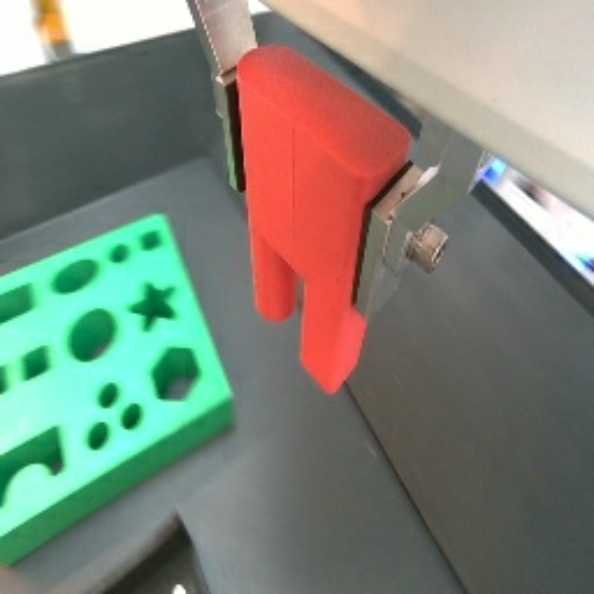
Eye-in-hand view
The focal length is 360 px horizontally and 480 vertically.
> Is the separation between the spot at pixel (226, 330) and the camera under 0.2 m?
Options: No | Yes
No
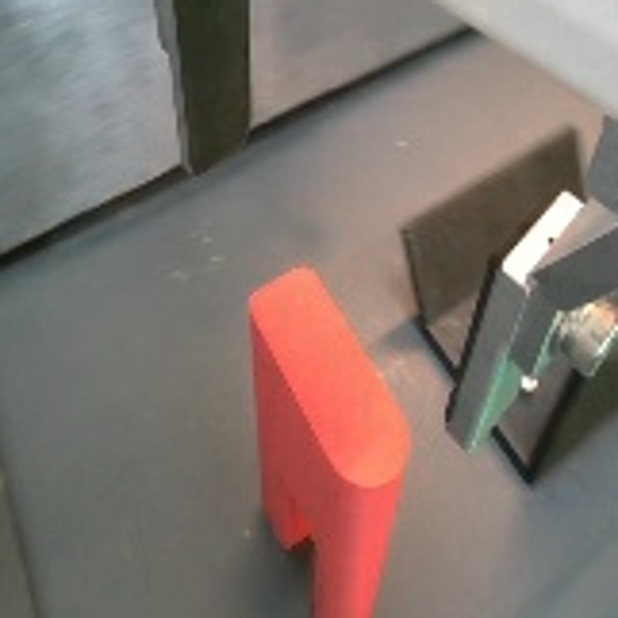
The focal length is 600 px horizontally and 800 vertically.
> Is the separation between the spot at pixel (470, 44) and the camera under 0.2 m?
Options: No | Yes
No
